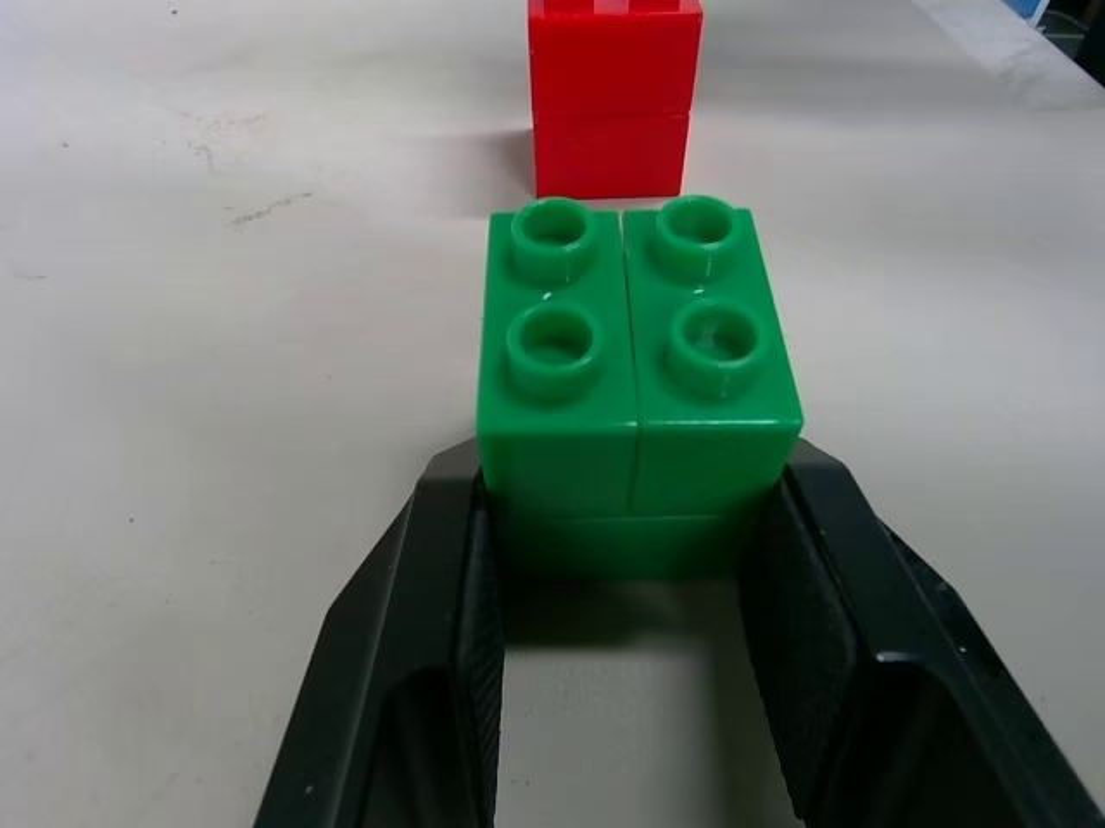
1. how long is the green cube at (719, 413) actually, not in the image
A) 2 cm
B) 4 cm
B) 4 cm
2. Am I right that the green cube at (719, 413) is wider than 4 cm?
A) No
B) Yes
A) No
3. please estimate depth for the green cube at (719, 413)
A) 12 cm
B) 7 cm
B) 7 cm
